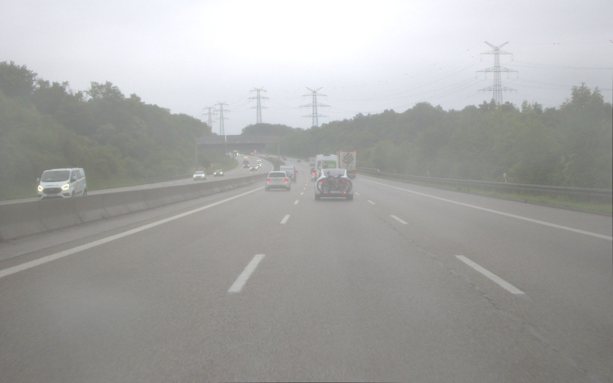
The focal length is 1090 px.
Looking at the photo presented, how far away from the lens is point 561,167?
63.8 m

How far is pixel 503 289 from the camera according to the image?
46.6 feet

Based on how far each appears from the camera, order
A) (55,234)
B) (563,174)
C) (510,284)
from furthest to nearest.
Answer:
1. (563,174)
2. (55,234)
3. (510,284)

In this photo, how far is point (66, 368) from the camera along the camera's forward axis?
841cm

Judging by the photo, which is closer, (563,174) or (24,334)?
(24,334)

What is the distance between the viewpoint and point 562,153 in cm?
6490

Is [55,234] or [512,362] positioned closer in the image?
[512,362]

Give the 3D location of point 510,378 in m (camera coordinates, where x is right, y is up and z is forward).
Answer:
(1.50, -1.38, 7.96)

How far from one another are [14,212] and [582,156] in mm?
45283

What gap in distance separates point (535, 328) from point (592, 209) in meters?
29.9

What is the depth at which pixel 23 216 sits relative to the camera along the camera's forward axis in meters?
24.8

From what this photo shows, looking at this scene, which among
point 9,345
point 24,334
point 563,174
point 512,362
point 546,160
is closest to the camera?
point 512,362

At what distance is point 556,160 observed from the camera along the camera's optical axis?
65.0 metres

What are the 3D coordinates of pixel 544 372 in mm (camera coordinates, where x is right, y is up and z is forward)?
(1845, -1414, 8401)

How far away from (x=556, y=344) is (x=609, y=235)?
16134 millimetres

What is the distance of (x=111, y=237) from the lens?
24.4m

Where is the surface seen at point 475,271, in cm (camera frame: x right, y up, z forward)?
(253, -124, 1622)

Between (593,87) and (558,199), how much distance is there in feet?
46.2

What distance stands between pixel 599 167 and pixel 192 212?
27271 mm

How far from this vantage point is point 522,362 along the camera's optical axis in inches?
347

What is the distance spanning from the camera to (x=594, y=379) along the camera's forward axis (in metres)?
8.01

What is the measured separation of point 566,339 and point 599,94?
51.0 m

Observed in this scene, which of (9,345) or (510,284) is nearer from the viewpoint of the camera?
(9,345)
